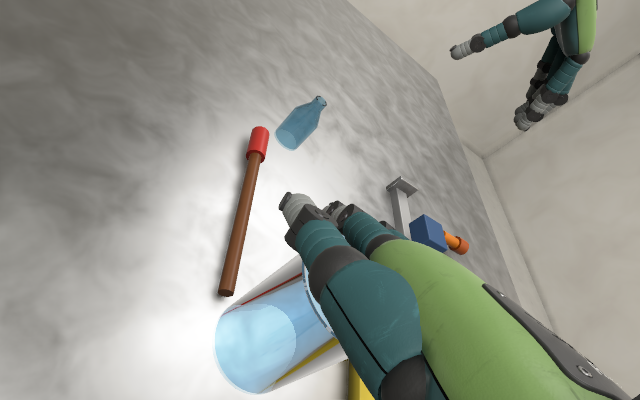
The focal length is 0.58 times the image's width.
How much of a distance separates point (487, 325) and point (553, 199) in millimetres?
4105

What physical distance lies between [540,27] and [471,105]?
3935 millimetres

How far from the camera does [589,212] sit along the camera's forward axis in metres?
3.263

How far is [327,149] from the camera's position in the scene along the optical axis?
2.175 ft

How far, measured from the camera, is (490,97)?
153.50 inches

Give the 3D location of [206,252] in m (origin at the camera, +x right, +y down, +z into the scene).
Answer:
(-0.118, 0.055, 0.394)

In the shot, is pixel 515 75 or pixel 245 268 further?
pixel 515 75

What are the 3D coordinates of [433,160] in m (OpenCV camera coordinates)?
(0.289, -0.101, 0.968)

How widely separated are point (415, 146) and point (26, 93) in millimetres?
776

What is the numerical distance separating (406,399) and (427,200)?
0.757m

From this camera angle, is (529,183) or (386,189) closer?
(386,189)

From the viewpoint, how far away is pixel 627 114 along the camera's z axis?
337.2 centimetres

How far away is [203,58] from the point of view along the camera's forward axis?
0.576 meters

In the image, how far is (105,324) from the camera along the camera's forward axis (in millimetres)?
300

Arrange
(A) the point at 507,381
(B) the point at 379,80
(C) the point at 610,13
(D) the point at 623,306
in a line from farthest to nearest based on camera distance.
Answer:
(C) the point at 610,13 > (D) the point at 623,306 > (B) the point at 379,80 > (A) the point at 507,381

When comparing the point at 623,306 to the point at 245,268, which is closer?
the point at 245,268

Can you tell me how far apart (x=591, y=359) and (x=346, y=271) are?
3525mm

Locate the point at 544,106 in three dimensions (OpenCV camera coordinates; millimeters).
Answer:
(251, -104, 424)

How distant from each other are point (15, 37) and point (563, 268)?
378.4cm

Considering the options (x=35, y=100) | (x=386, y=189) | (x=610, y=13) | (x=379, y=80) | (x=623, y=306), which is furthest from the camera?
(x=610, y=13)

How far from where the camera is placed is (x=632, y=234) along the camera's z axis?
2933 millimetres

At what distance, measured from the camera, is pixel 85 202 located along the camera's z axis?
0.342 metres

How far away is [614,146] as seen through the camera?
131.47 inches
